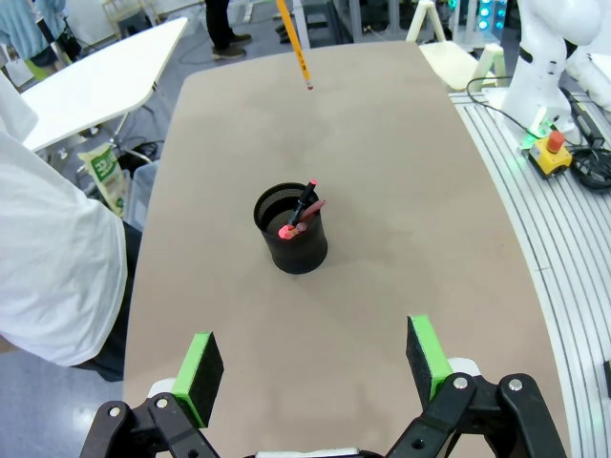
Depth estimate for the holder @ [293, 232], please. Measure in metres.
~0.383 m
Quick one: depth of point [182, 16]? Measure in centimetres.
~315.8 cm
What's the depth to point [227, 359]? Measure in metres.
~0.432 m
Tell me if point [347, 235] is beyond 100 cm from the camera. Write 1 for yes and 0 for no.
0
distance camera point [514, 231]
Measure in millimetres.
~464 mm
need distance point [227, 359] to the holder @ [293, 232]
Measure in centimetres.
~19.6 cm
